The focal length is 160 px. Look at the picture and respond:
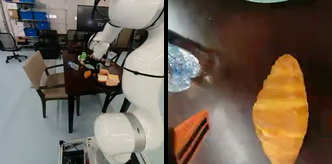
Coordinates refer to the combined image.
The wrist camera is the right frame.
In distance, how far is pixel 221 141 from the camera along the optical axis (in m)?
0.261

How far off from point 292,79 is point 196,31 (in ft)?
0.589

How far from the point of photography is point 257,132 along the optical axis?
0.189 m

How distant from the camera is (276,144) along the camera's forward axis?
172 millimetres

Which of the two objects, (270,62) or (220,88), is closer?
(270,62)

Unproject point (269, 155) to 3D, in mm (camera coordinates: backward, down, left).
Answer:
(-184, 86, -23)

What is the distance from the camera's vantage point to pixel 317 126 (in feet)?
0.608

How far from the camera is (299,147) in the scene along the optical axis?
177 mm

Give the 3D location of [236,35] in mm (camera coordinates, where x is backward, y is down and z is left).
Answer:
(-228, -67, 18)

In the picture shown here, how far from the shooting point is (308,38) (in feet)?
0.592

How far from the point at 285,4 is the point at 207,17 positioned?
4.86 inches

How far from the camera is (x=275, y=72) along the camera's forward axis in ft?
0.575

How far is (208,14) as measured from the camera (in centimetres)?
24.8

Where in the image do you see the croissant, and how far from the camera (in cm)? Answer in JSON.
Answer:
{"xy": [281, 113], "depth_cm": 16.4}

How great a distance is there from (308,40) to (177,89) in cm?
19.8

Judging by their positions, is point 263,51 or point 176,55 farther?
point 176,55

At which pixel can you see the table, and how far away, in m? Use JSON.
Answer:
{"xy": [245, 26], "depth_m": 0.220}

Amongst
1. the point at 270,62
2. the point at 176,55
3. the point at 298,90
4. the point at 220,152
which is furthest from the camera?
the point at 220,152

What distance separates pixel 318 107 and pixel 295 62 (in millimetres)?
63
